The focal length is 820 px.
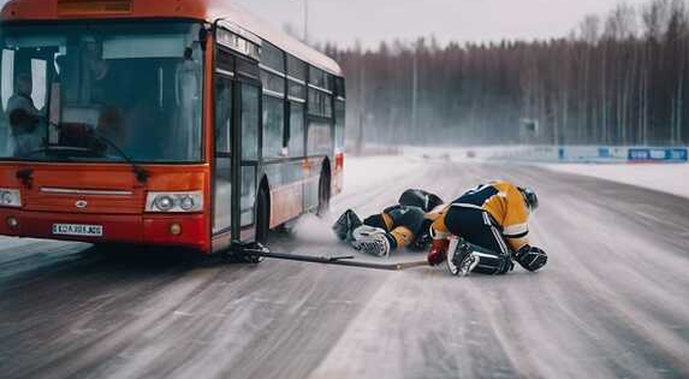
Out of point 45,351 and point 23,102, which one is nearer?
point 45,351

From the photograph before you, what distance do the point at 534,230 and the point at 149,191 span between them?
7.98 m

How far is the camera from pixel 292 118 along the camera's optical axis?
12.4 meters

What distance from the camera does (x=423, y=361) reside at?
5.51m

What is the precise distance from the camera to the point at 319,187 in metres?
15.3

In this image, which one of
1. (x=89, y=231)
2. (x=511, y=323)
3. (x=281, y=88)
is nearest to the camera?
(x=511, y=323)

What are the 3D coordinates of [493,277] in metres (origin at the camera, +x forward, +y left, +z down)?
(9.28, -1.68, 0.99)

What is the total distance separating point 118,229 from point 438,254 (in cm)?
374

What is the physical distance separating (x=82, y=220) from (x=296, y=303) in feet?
8.35

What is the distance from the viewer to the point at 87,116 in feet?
28.2

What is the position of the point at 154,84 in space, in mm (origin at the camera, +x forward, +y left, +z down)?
(8523, 1961, -1080)

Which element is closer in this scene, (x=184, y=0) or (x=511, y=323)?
(x=511, y=323)

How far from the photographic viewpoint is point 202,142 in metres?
8.57

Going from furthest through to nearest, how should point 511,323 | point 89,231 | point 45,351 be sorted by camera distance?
point 89,231
point 511,323
point 45,351

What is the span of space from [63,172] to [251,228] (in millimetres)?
2564

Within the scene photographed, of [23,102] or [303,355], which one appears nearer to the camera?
[303,355]

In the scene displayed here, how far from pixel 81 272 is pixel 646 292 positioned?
6031 mm

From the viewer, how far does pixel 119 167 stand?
8.46m

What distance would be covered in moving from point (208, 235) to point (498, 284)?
312cm

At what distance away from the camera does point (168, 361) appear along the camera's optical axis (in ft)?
17.7

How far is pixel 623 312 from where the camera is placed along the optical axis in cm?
739

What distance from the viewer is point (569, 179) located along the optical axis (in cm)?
3405

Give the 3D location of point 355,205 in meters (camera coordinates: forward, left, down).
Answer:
(18.76, -0.25, 0.36)
